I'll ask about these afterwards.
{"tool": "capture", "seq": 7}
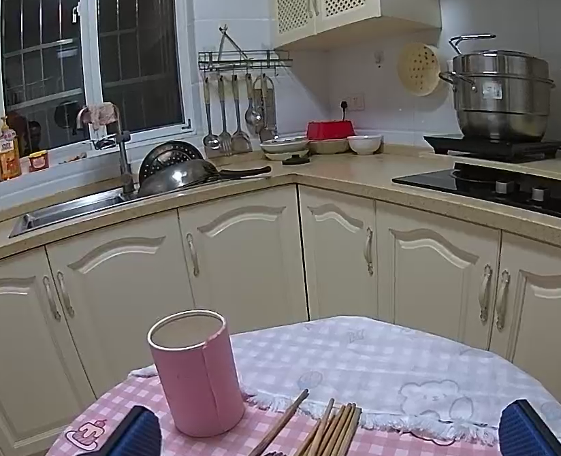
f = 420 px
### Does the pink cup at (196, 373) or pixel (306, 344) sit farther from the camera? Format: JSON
{"result": "pixel (306, 344)"}

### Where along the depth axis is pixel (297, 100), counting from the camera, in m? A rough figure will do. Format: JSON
{"result_m": 2.1}

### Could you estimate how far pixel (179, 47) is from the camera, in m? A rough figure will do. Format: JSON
{"result_m": 1.8}

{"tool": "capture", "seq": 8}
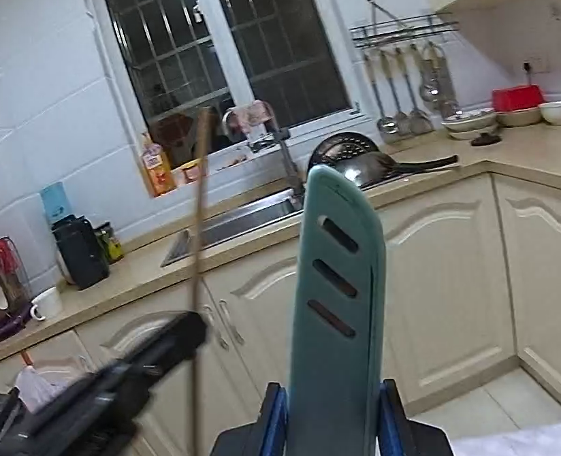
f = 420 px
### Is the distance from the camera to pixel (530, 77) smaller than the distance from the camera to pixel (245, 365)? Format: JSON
{"result": false}

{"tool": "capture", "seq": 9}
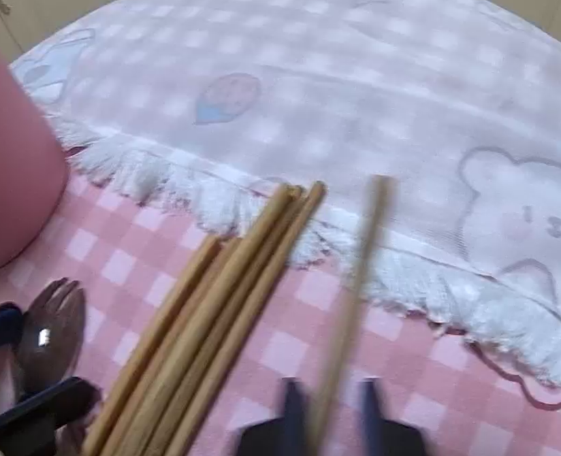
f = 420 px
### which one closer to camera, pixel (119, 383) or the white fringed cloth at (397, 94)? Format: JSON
{"result": "pixel (119, 383)"}

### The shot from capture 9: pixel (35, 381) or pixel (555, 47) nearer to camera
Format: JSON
{"result": "pixel (35, 381)"}

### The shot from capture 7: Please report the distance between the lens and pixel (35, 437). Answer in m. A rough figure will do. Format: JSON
{"result_m": 1.1}

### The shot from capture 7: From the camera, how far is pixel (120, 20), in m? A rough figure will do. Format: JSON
{"result_m": 1.7}

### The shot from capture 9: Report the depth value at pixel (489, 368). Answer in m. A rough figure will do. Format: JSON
{"result_m": 0.1}

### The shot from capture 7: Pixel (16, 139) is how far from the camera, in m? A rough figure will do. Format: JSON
{"result_m": 1.5}

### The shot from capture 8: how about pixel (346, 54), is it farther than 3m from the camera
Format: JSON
{"result": false}

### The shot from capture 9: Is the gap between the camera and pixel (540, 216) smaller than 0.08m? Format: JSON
{"result": false}

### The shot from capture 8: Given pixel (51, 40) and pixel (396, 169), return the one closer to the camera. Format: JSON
{"result": "pixel (396, 169)"}

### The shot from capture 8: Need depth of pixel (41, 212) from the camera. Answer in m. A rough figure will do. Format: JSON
{"result_m": 1.5}

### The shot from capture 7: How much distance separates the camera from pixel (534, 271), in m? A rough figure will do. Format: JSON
{"result_m": 0.7}

